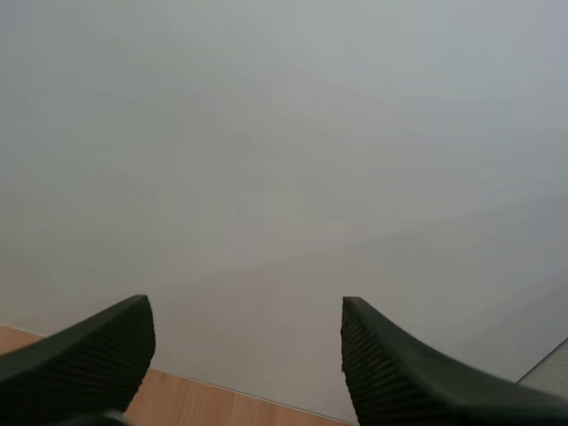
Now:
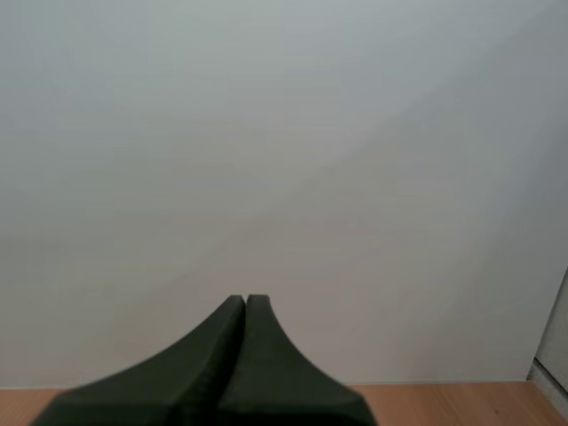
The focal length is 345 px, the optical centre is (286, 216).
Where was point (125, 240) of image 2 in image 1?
[124, 246]
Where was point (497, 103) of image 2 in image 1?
[504, 248]
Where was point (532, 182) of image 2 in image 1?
[507, 315]
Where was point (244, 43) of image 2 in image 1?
[287, 125]
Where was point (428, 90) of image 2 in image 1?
[445, 219]
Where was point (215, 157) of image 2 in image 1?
[227, 209]
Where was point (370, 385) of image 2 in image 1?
[306, 410]
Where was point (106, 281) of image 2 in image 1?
[98, 271]
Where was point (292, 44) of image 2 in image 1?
[333, 141]
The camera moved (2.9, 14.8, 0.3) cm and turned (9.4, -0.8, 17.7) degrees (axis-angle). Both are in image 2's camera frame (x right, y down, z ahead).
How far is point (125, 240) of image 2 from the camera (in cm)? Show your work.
In image 1: (124, 246)
Lens distortion: small
With the camera's turn undone = (124, 246) rotated by (-9.4, 0.8, -17.7) degrees = (150, 353)
Disparity in y = 353 - 240 = 113 px
Pixels from centre = 353 - 216 = 137 px
Depth = (focal length * move down - pixels from centre * move ahead) / disparity = (345 * 14.8 - 137 * 0.3) / 113 = (5106 - 41.1) / 113 = 5064.9 / 113 = 44.8 cm
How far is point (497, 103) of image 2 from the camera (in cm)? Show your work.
In image 1: (504, 248)
Lens distortion: small
With the camera's turn undone = (504, 248) rotated by (-9.4, 0.8, -17.7) degrees = (522, 235)
Disparity in y = 235 - 103 = 132 px
Pixels from centre = 235 - 216 = 19 px
Depth = (focal length * move down - pixels from centre * move ahead) / disparity = (345 * 14.8 - 19 * 0.3) / 132 = (5106 - 5.7) / 132 = 5100.3 / 132 = 38.6 cm
